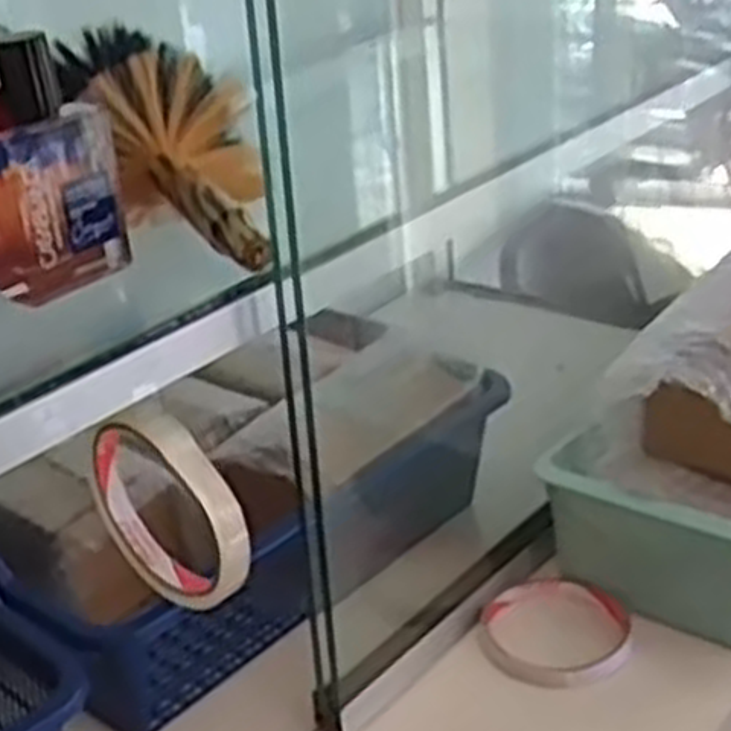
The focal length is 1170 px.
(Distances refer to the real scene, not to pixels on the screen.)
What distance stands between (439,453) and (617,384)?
0.110 metres

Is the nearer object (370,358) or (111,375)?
(111,375)

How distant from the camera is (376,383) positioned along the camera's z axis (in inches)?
29.54

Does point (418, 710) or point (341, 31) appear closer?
point (418, 710)

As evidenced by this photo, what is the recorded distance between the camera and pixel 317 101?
1085 mm

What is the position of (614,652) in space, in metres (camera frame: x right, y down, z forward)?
(0.135, 0.156, 0.644)

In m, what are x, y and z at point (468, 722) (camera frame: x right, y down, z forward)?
(0.053, 0.184, 0.602)

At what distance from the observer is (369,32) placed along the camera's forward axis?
40.52 inches

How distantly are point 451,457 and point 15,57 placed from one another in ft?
1.119

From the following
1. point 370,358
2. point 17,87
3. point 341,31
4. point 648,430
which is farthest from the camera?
point 341,31

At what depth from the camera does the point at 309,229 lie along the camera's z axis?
1142 mm

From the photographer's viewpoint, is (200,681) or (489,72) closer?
(200,681)

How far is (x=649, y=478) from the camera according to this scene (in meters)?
0.655

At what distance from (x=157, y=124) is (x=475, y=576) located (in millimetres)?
322

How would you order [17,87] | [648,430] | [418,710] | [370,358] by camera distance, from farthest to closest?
[370,358] > [648,430] > [418,710] > [17,87]

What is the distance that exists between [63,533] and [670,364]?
33.9cm

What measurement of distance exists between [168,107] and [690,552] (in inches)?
13.92

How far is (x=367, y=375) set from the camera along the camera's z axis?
76.5 cm

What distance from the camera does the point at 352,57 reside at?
1045mm

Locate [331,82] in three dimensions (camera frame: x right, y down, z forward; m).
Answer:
(-0.032, -0.259, 1.076)

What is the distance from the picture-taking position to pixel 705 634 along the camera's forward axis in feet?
2.105

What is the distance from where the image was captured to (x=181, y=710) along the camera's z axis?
2.022ft

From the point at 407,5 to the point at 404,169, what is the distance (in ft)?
0.494
